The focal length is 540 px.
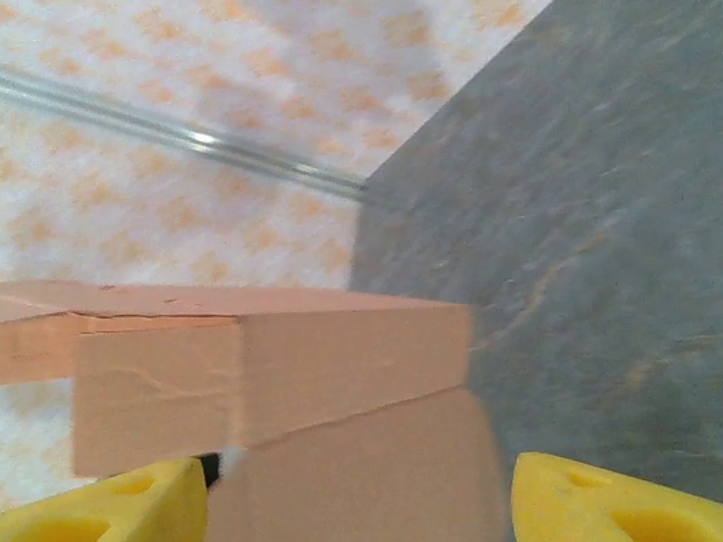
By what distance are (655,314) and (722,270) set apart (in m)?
0.044

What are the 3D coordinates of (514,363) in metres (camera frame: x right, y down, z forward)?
(0.119, 0.072, 0.419)

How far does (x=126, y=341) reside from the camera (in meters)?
0.142

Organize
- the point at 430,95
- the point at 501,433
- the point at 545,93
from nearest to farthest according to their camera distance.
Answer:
the point at 501,433 < the point at 545,93 < the point at 430,95

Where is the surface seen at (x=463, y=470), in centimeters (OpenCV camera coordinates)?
(4.9, 9.6, 25.5)

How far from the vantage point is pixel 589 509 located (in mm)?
70

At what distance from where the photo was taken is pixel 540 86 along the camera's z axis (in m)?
0.474

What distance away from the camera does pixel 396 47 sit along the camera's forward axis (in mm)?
582

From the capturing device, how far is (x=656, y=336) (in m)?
0.304

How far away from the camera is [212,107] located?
2.483ft

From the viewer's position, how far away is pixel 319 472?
179 mm

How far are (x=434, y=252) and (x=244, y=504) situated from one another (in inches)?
18.31

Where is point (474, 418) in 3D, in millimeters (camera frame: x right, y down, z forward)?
(58, 76, 274)

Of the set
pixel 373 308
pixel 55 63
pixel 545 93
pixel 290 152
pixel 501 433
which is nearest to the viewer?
pixel 373 308

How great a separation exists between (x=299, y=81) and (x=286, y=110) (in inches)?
2.97

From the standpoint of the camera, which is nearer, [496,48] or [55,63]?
[496,48]

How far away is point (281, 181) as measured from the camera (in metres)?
0.873

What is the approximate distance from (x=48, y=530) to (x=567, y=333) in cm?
35.3

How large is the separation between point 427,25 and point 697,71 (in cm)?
29.1

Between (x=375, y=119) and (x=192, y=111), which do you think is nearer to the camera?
(x=375, y=119)

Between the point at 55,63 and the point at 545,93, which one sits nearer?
the point at 545,93

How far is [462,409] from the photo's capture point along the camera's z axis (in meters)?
0.263
